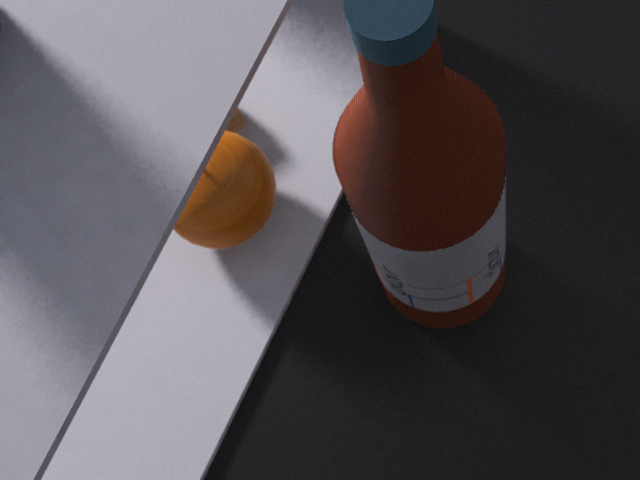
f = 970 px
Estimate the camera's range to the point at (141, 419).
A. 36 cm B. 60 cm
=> B
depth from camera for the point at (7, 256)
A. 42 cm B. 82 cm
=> A
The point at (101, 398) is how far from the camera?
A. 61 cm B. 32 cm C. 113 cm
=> A
